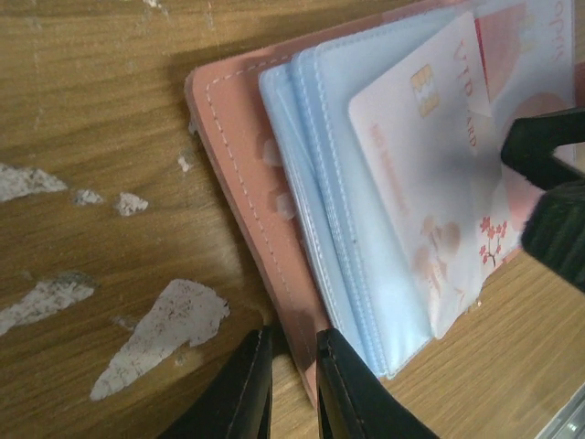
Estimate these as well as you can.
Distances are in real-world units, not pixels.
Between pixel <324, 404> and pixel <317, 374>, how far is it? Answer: ~0.7cm
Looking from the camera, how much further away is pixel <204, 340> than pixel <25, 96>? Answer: ~2.6cm
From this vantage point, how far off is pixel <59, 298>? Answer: ~7.1cm
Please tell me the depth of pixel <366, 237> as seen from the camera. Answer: ~9.1cm
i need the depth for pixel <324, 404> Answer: ~8.4cm
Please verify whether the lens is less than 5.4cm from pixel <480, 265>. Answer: no
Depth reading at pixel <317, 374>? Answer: ~8.8cm
